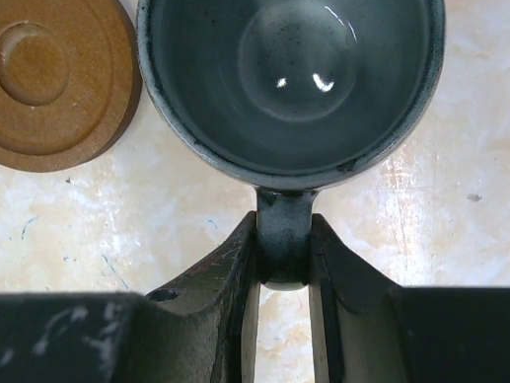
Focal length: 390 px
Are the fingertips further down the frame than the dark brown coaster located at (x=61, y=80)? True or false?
true
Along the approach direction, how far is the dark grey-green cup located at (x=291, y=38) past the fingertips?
3.7 cm
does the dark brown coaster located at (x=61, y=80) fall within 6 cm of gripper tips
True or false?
false
